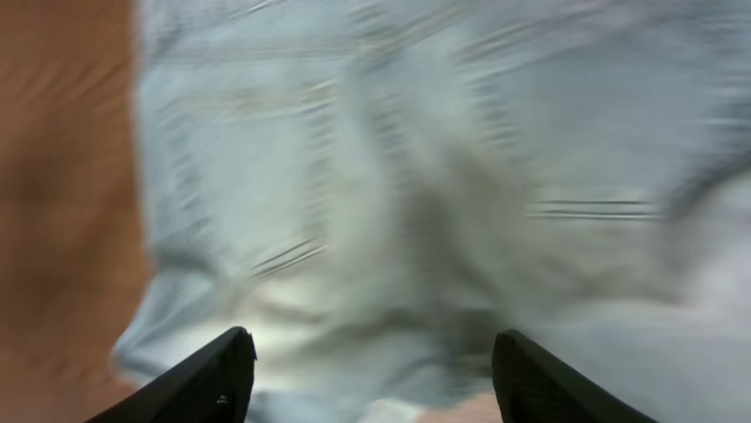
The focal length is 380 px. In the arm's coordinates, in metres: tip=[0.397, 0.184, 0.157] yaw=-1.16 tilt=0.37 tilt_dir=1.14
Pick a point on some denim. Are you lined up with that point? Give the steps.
Denim: at (426, 162)
Spot straight below the gripper: (436, 225)
Gap right in the image ≈ -0.007 m
Gap up in the image ≈ 0.041 m
Image right, in the arm's axes = (cos(yaw), sin(yaw)) = (cos(-1.16), sin(-1.16)) = (0.399, -0.917)
Image up, in the arm's axes = (-sin(yaw), cos(yaw)) = (0.917, 0.399)
Move = gap right × image right + gap up × image up = -0.007 × (0.399, -0.917) + 0.041 × (0.917, 0.399) = (0.035, 0.023) m
Goal = tip + move = (0.397, 0.184) + (0.035, 0.023) = (0.432, 0.207) m
Length of the move = √(0.035² + 0.023²) = 0.042 m
Lined up (within 0.02 m)? 0.042 ≥ 0.02, so no
